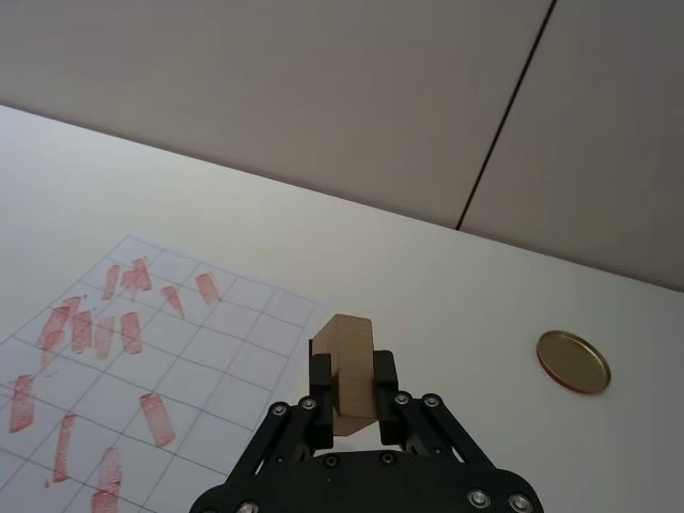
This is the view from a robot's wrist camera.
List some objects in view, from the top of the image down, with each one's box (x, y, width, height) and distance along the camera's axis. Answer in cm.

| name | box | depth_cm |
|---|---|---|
| white grid paper | [0, 236, 323, 277] | 33.9 |
| gold metal lid | [537, 330, 74, 64] | 39.2 |

